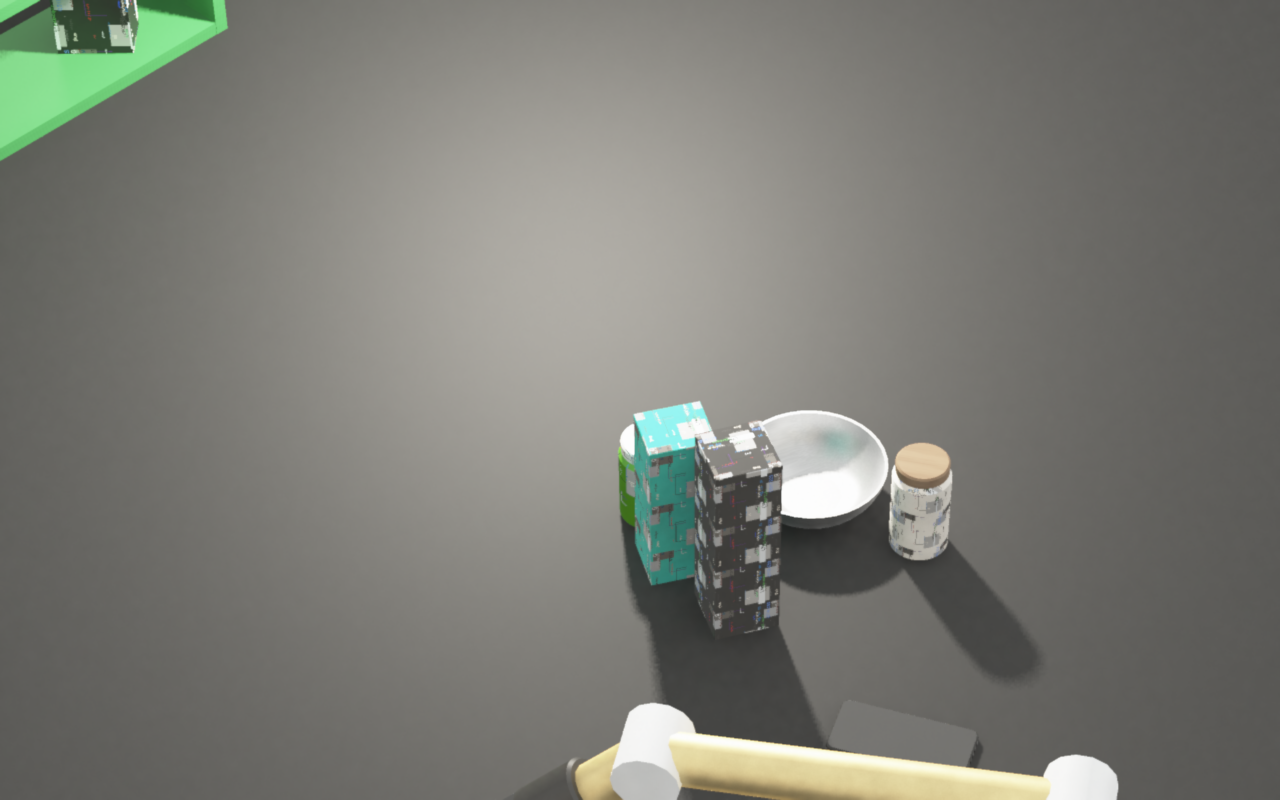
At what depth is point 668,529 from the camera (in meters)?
3.520

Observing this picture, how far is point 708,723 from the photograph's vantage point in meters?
3.430

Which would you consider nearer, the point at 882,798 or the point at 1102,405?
the point at 882,798

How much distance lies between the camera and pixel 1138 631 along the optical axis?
3515 mm

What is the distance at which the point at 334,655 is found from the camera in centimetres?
350.4

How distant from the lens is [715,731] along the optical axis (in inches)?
134.75

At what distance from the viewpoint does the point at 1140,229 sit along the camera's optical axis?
3.982 m

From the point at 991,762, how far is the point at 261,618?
0.774m

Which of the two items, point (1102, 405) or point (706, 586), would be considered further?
point (1102, 405)

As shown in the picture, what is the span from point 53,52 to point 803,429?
115.2 centimetres

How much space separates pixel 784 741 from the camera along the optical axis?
3.412 m

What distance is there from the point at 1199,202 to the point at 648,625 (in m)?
0.940

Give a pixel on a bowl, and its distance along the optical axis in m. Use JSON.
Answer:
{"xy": [826, 467], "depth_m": 3.690}

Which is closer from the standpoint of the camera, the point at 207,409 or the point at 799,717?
the point at 799,717

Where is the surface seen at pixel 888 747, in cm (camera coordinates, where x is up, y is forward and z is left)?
(-34.8, 339.4, -24.9)

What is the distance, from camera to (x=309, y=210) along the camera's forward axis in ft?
13.205

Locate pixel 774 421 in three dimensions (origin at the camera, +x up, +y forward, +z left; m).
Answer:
(-0.023, 3.680, -0.146)

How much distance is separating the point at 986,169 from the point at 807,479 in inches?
22.82
